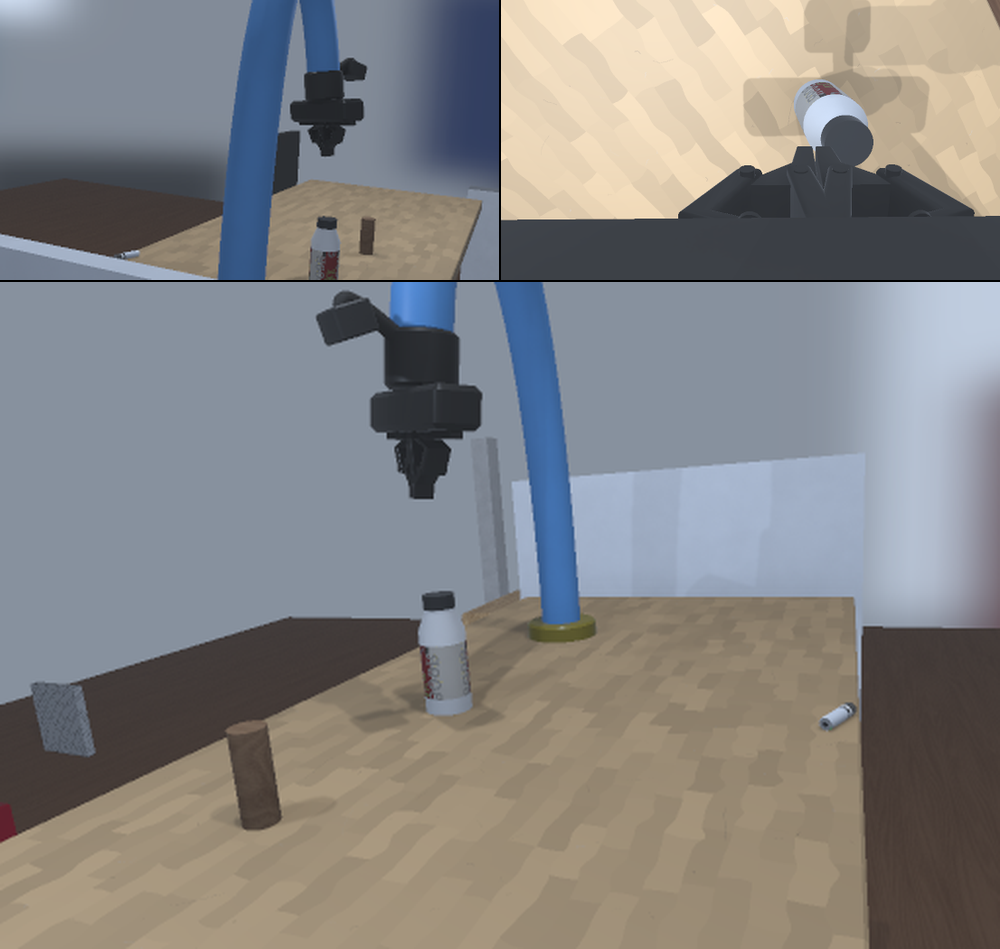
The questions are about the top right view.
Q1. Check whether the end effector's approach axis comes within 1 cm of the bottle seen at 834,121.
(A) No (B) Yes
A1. A

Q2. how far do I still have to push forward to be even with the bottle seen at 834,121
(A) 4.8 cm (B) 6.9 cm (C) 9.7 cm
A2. C

